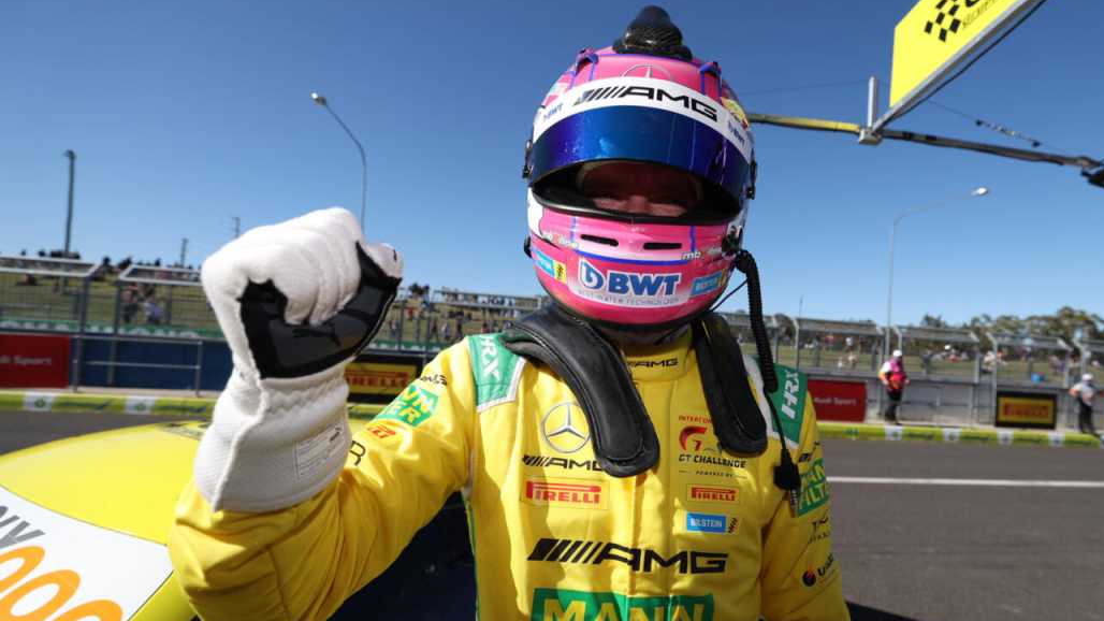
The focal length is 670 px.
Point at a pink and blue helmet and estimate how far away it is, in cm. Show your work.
Pixel: (638, 130)
Edges: (627, 326), (653, 6)
Apparent size = √((653 - 627)² + (326 - 6)²) = 321 px
True size ≈ 40.7 cm
Depth = focal length · true size / apparent size = 670 · 40.7 / 321 = 85.0 cm
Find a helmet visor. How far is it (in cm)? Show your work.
Pixel: (644, 144)
Edges: (541, 134), (747, 160)
Apparent size = √((747 - 541)² + (160 - 134)²) = 208 px
True size ≈ 26.4 cm
Depth = focal length · true size / apparent size = 670 · 26.4 / 208 = 85.0 cm
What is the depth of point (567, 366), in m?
0.780
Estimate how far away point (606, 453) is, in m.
0.737
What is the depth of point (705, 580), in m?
0.747
